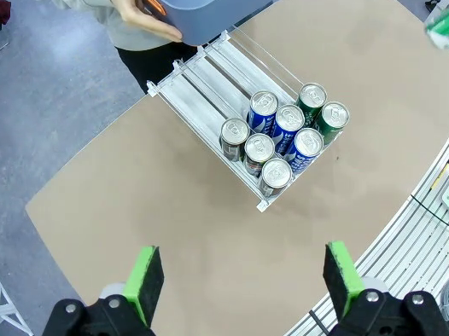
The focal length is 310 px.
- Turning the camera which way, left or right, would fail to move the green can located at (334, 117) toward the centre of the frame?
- Left
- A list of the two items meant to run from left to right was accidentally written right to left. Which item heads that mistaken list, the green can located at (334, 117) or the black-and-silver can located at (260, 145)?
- The green can
